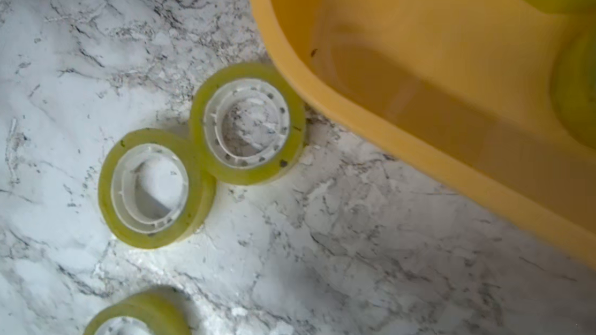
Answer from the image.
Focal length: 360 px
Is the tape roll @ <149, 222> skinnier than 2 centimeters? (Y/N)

N

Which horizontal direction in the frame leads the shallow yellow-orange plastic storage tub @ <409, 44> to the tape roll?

left

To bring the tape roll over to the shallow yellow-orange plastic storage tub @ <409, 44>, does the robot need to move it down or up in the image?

up

